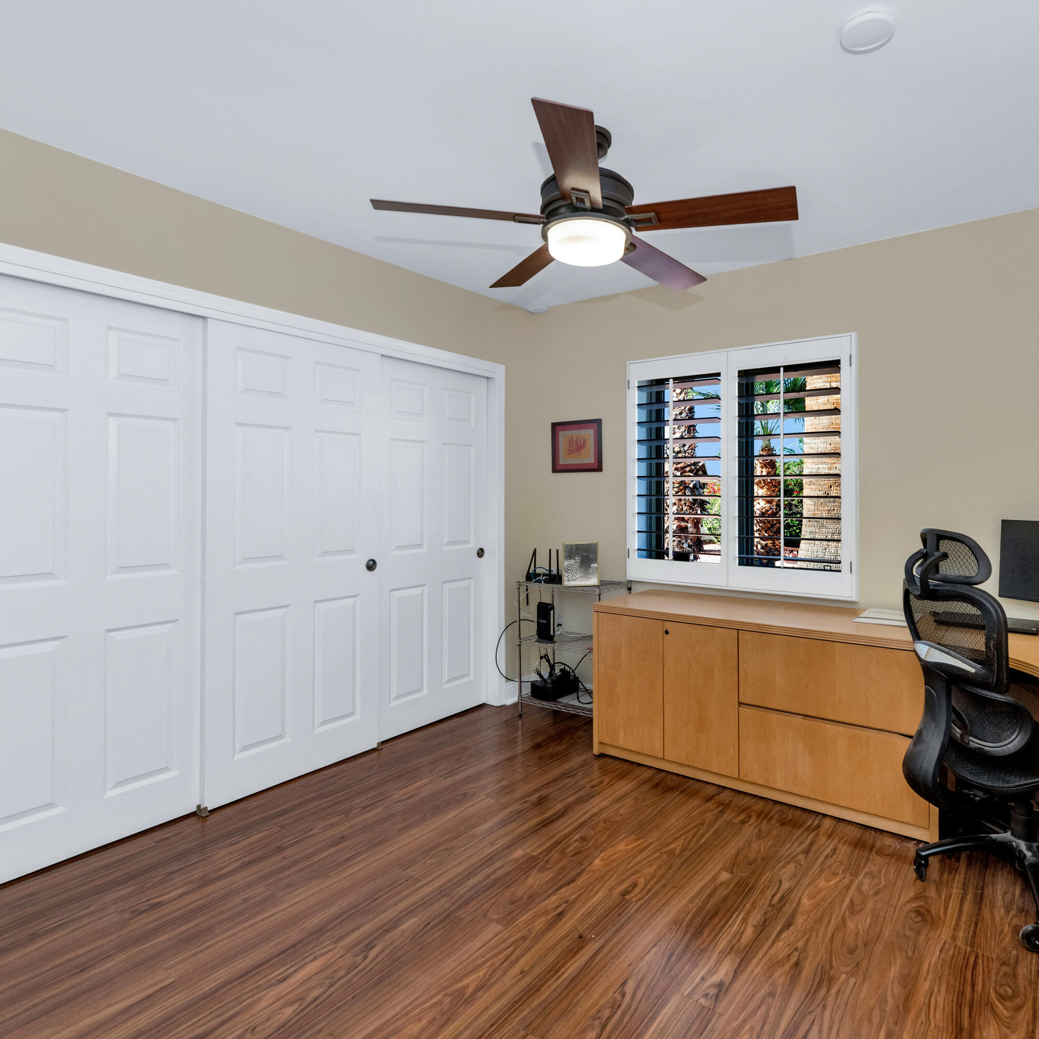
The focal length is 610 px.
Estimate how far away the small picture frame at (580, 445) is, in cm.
365.0
